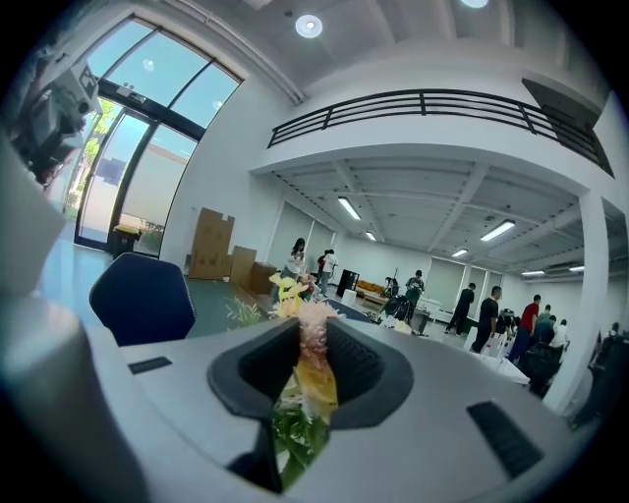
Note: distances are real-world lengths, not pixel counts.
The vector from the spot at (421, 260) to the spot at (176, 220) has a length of 22.9 feet.
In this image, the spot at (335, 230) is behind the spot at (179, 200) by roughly 11.2 feet.
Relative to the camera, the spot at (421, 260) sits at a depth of 15.5 feet.
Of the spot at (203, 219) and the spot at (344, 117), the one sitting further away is the spot at (203, 219).
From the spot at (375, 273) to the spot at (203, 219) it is 18.2 feet.
